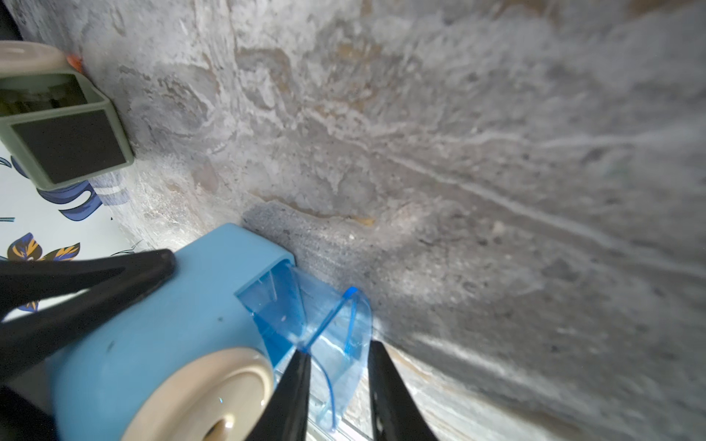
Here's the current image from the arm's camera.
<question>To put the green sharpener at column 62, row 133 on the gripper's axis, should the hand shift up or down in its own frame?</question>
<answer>up</answer>
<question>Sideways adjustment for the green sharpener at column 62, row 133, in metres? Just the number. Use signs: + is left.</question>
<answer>0.182</answer>
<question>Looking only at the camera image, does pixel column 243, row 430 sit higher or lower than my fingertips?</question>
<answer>lower</answer>
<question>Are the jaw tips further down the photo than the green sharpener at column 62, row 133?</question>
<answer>yes</answer>
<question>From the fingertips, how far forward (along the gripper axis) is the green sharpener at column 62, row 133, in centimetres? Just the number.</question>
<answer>10.0</answer>
